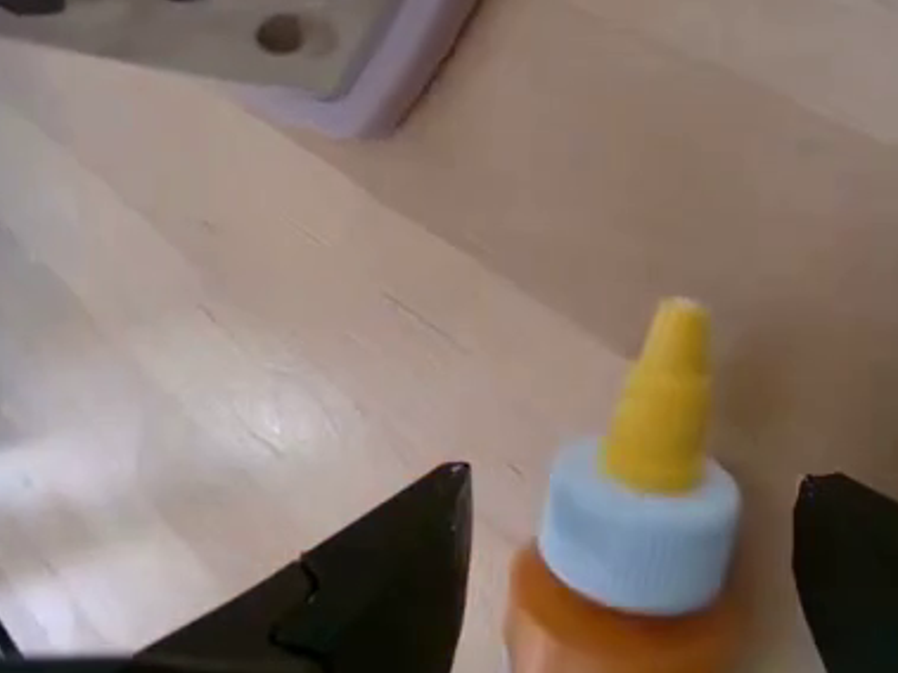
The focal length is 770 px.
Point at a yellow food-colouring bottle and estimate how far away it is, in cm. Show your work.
Pixel: (619, 614)
Edges: (536, 541), (729, 565)
Size in pixels = √((729 - 536)² + (565 - 541)²) = 194 px
Physical size ≈ 2.7 cm
Depth = focal length × physical size / size in pixels = 770 × 2.7 / 194 = 10.7 cm
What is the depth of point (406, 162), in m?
0.151
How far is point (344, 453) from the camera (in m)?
0.183
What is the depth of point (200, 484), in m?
0.230
